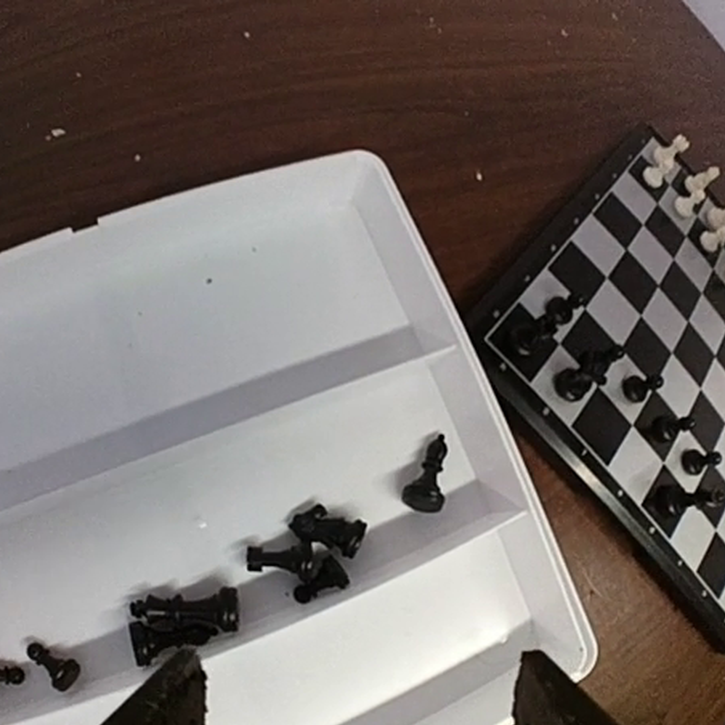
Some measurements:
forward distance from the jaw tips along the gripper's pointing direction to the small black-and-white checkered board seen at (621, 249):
0.253 m
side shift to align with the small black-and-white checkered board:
right 0.163 m
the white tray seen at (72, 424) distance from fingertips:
0.183 m
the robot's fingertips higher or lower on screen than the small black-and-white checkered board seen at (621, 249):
lower
